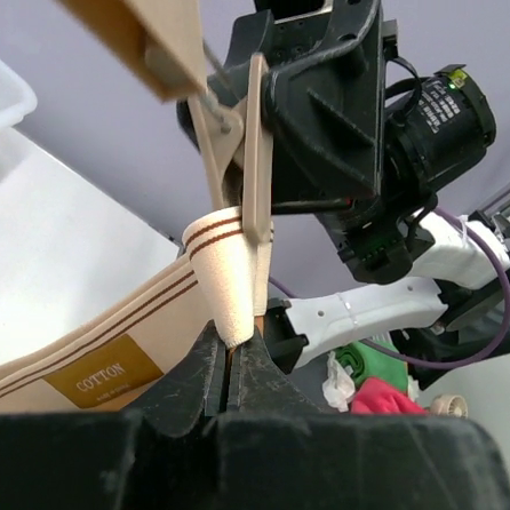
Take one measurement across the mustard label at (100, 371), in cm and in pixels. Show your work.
Physical span ≈ 2.1 cm
Edge pixels: (90, 352), (114, 397)
Span in pixels = √((114 - 90)² + (397 - 352)²) = 51 px
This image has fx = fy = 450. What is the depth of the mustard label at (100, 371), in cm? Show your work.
Depth = focal length · physical span / span in pixels = 450 · 2.1 / 51 = 18.5 cm
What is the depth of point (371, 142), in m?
0.194
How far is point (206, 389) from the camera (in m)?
0.088
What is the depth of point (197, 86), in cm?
10.2
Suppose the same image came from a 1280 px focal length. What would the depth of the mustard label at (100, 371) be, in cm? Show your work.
Depth = focal length · physical span / span in pixels = 1280 · 2.1 / 51 = 52.7 cm
